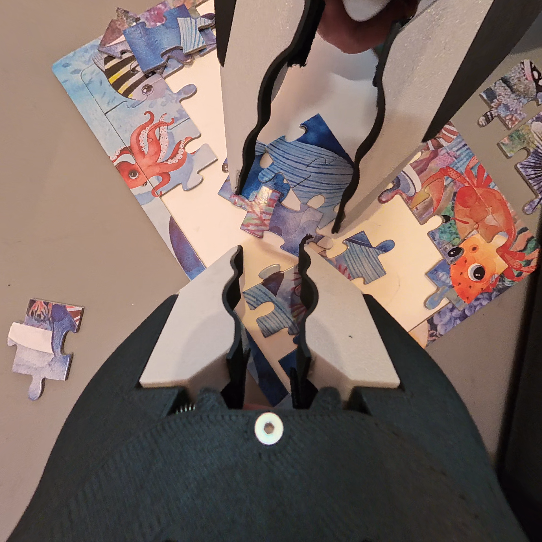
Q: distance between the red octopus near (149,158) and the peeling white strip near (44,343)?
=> 13.9 cm
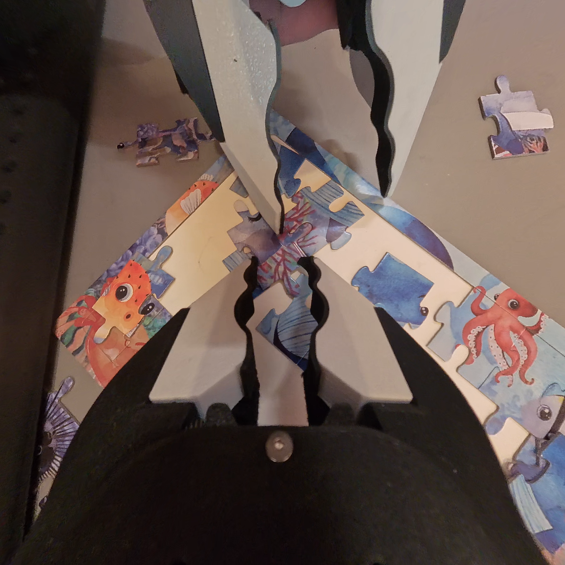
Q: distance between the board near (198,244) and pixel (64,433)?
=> 14.4 cm
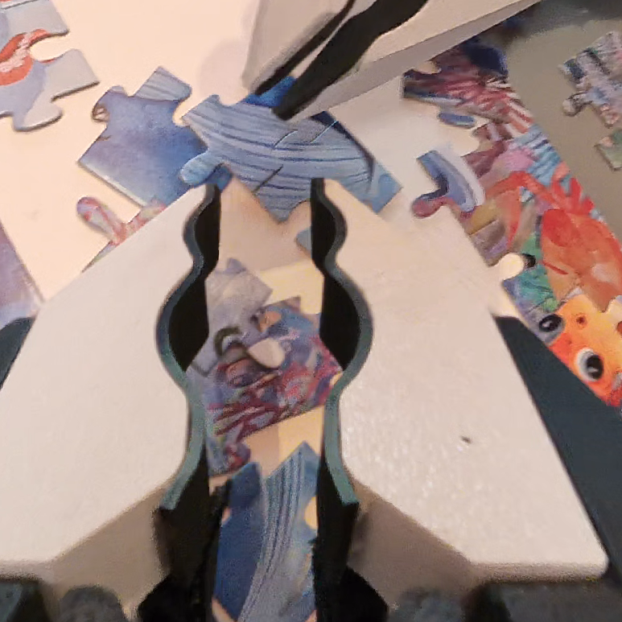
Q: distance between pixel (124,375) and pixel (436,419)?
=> 3.9 cm
